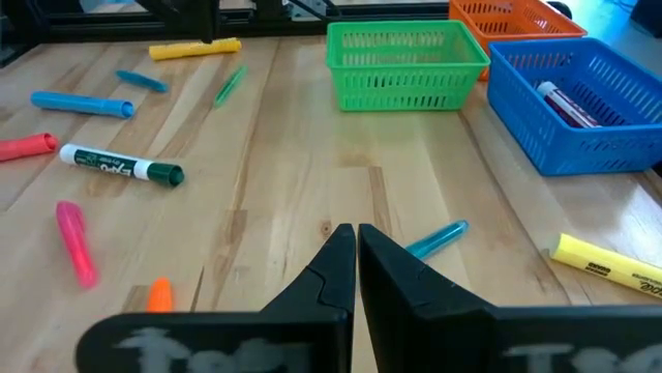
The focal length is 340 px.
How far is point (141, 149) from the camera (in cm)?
32.1
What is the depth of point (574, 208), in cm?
25.4
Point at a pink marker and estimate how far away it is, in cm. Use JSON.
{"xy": [76, 240], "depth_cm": 23.4}
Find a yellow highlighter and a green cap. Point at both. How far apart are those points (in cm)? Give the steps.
Yellow highlighter: pixel (607, 260), depth ~ 20.4 cm
Green cap: pixel (166, 174), depth ~ 27.3 cm
Offset in the image plane ~ 30.8 cm
Depth offset = 27.3 - 20.4 = 6.9 cm
Total distance = sqrt(offset in the image plane**2 + depth offset**2) = sqrt(30.8**2 + 6.9**2) = 31.6 cm
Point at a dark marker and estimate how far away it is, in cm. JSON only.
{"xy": [571, 105], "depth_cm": 32.1}
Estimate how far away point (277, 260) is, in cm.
22.9
